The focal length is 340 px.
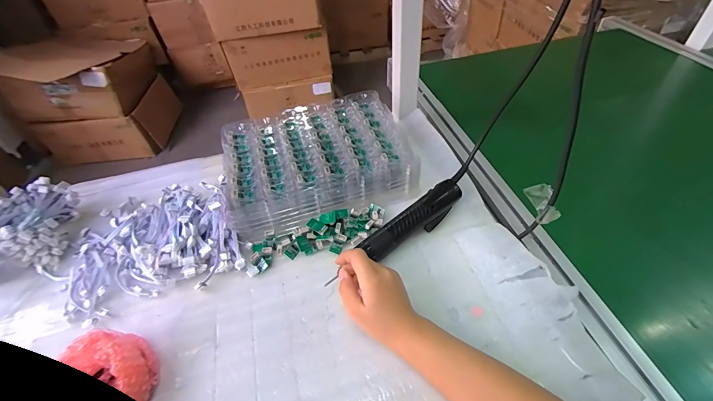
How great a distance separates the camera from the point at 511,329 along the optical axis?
38.0 centimetres

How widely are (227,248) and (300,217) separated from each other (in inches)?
4.21

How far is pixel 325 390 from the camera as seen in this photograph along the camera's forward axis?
0.350m

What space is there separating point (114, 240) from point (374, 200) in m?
0.381

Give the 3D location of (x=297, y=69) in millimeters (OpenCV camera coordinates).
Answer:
(-345, -774, 1996)

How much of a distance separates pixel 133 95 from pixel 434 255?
220.5 centimetres

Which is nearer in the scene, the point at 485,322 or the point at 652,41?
the point at 485,322

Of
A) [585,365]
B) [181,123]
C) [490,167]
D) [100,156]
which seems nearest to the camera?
[585,365]

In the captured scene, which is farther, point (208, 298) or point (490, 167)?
point (490, 167)

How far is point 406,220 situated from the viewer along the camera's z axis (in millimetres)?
463

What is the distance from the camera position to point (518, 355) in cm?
36.2

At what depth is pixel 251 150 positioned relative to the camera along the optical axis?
547 millimetres

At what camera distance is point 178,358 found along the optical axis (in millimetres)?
383

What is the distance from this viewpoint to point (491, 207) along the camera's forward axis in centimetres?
50.9

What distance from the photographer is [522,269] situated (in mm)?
419

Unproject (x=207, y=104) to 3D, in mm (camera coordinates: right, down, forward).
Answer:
(-1136, -732, 2577)

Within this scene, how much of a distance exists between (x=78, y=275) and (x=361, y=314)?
1.321ft

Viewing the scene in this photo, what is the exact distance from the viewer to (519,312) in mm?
392

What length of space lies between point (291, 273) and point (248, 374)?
12.7cm

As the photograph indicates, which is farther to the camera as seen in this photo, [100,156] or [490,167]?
[100,156]

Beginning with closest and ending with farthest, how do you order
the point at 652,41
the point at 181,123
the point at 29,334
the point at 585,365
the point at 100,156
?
the point at 585,365 → the point at 29,334 → the point at 652,41 → the point at 100,156 → the point at 181,123

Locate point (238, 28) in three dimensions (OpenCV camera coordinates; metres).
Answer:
(-0.616, -0.899, 1.766)

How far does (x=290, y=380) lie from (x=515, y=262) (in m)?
0.300
